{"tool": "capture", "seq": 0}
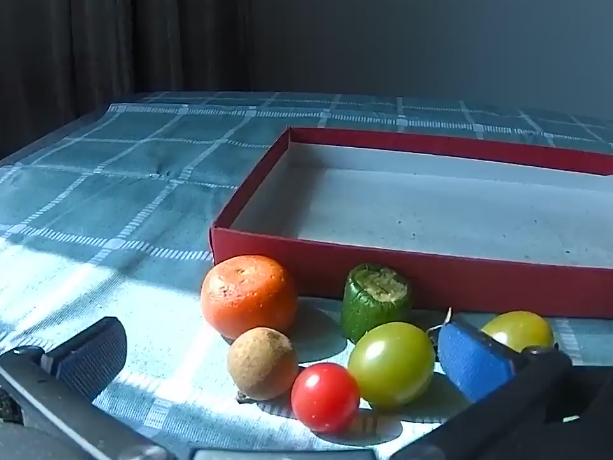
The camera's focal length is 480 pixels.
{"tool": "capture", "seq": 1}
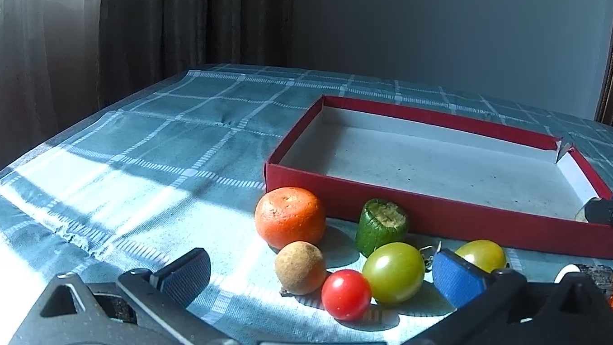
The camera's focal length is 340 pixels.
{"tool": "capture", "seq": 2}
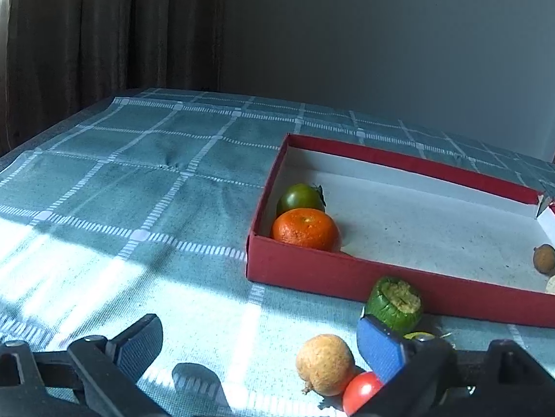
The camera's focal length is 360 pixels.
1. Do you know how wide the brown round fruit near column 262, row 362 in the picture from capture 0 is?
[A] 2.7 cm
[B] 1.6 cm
A
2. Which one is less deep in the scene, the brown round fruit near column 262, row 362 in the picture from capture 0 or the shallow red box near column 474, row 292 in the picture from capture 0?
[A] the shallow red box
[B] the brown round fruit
B
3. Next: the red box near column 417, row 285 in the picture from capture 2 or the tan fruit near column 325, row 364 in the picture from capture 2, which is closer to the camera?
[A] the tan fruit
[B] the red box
A
